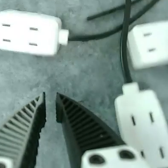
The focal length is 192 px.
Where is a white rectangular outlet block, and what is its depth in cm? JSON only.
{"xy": [27, 33], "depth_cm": 14.8}
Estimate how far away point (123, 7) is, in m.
0.17
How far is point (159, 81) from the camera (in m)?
0.15
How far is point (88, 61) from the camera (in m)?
0.16
